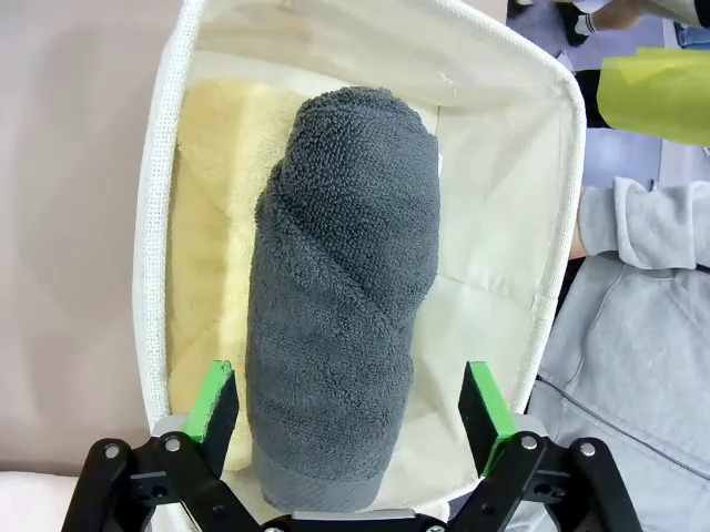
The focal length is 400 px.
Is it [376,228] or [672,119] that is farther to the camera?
[672,119]

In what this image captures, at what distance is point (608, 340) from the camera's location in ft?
1.253

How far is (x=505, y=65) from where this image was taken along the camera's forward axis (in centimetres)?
19.8

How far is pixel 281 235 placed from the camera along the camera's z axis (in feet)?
0.513

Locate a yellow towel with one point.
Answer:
(205,255)

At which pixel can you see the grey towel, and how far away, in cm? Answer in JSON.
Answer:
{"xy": [345, 288], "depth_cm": 15.6}

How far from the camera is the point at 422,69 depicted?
0.227 m

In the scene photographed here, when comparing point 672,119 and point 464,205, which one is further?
point 672,119

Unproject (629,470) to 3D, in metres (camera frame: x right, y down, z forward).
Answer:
(0.303, 0.218, 0.334)

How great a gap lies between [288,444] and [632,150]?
2.407 meters

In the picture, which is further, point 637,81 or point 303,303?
point 637,81

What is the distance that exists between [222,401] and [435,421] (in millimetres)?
231

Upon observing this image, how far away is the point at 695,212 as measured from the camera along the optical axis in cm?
30.9

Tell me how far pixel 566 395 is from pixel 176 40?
48.9cm

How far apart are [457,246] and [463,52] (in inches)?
5.71

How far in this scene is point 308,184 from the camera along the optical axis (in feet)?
0.491

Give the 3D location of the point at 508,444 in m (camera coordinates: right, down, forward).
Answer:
(0.039, 0.044, 0.092)

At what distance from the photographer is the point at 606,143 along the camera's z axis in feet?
5.461

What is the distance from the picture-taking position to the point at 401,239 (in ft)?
0.517
